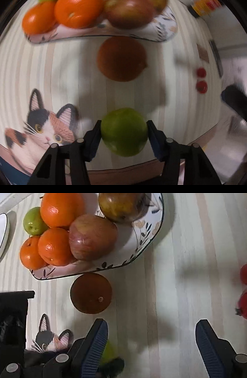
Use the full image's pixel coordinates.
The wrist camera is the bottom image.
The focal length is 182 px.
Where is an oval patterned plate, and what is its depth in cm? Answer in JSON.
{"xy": [151, 229], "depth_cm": 22.6}
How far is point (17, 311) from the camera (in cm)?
10.2
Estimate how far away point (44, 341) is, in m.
0.273
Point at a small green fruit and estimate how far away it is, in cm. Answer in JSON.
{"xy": [33, 221], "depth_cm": 25.5}
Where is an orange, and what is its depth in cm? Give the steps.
Pixel: (91, 293)
Edge pixels: (88, 314), (94, 273)
Size in pixels = √((94 - 88)² + (314 - 273)²) = 41 px
True size ≈ 5.1 cm
Depth = focal length · true size / size in pixels = 182 · 5.1 / 41 = 22.6 cm
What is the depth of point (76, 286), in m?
0.212
